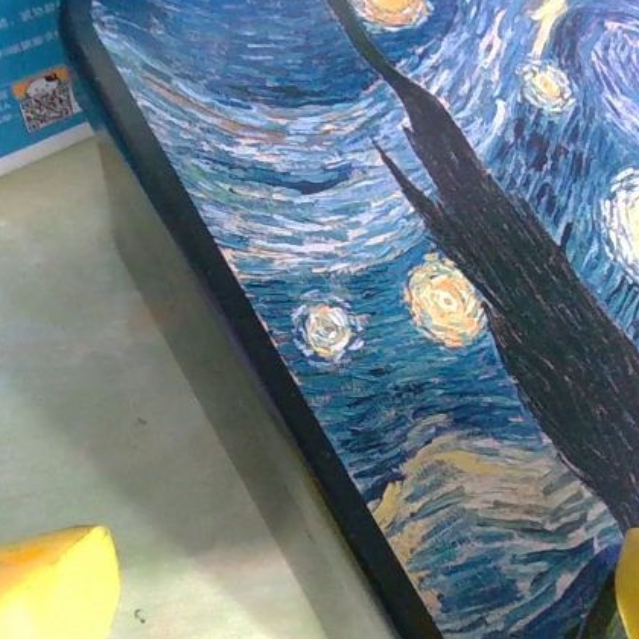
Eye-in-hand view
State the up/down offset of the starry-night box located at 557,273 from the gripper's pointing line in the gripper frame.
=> up 0.029 m
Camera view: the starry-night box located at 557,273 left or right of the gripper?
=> right
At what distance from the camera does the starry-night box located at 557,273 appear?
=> about 0.107 m
